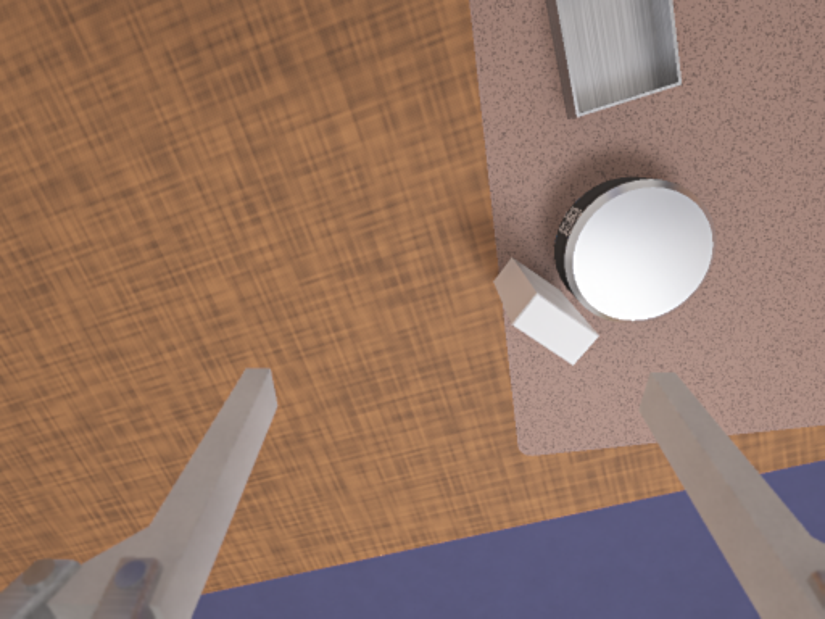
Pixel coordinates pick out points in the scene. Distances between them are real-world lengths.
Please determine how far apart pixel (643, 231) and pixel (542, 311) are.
Approximately 3 inches.
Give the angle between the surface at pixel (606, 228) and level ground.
Approximately 0°.
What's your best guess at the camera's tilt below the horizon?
Approximately 71°.
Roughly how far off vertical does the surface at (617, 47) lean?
Approximately 90°.
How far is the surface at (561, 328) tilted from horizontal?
Approximately 0°.
